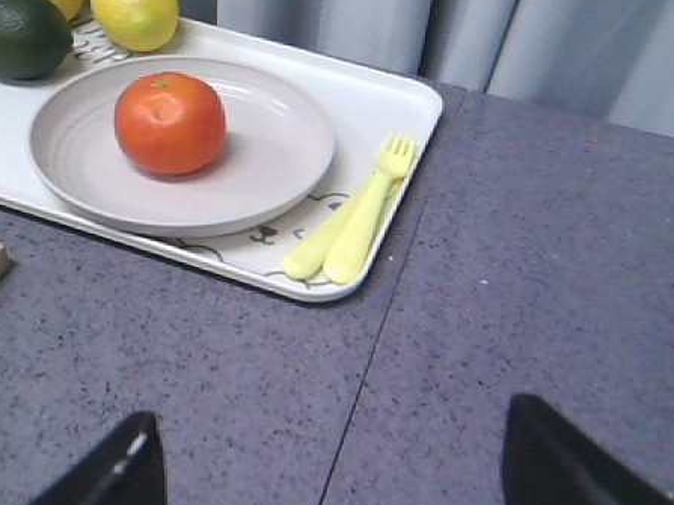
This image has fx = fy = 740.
Along the viewing direction, how far away is the point at [361, 247]? About 0.439 meters
how far away is the point at [380, 415] from the camera in this shot About 0.362 meters
I'd like the distance from the camera to the point at [670, 267]. About 0.467 meters
please estimate depth for the point at [156, 502] About 0.105 meters
Depth check: which is nearer the camera, the point at [549, 391] or the point at [207, 204]? The point at [549, 391]
So how far away from us is the point at [97, 101] in this picture? About 0.539 meters
